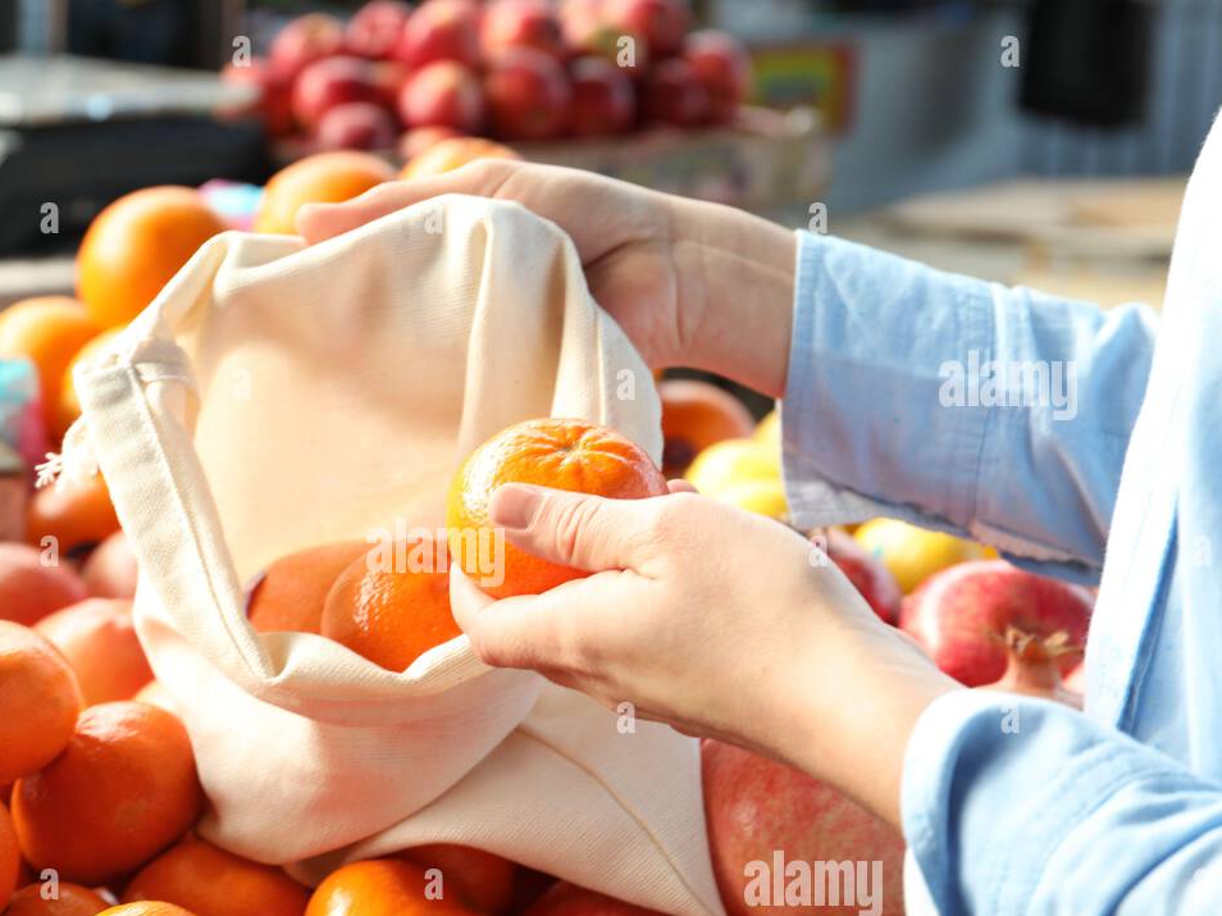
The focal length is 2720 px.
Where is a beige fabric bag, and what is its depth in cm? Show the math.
Pixel: (354, 458)
Edge pixels: (264, 237), (519, 862)
Size in pixels = sqrt((519 - 264)^2 + (862 - 237)^2) = 675 px
Actual size ≈ 22.8 cm
Depth = focal length * actual size / size in pixels = 2720 * 22.8 / 675 = 91.9 cm
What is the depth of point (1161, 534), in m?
0.758
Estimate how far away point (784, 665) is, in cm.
75.2
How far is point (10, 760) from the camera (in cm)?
89.5
